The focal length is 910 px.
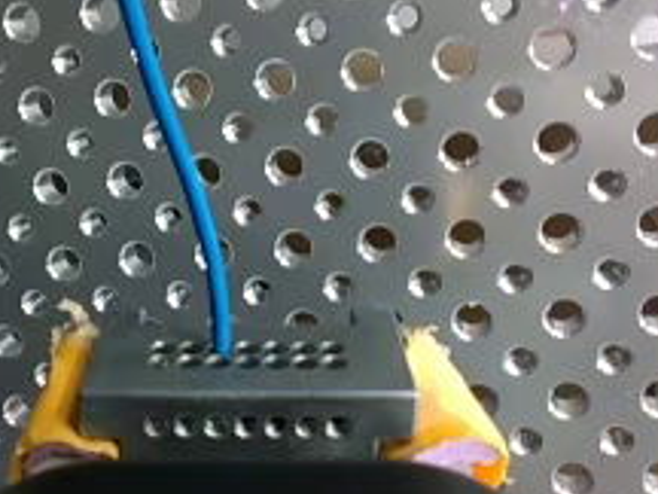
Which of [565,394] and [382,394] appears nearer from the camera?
[382,394]

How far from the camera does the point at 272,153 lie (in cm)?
21.6

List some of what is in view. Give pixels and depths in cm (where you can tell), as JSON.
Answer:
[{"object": "cable", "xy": [169, 111]}, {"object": "connector", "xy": [248, 376]}, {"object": "table", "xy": [574, 157], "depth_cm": 20.8}]

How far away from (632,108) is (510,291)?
0.157 feet

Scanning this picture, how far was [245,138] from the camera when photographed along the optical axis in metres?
0.217

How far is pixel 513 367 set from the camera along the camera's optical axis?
0.224 m

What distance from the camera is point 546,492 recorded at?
22.9 centimetres

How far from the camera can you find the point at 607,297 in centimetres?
21.5

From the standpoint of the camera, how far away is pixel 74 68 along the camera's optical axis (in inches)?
8.63

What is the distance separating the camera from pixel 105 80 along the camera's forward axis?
0.707 ft

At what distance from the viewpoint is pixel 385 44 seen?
20.6cm

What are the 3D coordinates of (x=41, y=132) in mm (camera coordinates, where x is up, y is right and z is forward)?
(28, -71, 221)

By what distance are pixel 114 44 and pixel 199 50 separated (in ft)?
0.069

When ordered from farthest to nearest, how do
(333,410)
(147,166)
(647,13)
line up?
(147,166)
(647,13)
(333,410)

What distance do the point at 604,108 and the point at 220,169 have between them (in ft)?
0.285

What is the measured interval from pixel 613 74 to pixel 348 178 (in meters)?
0.060

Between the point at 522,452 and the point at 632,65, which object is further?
the point at 522,452

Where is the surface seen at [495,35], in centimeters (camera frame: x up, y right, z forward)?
(4.6, 3.6, 20.3)
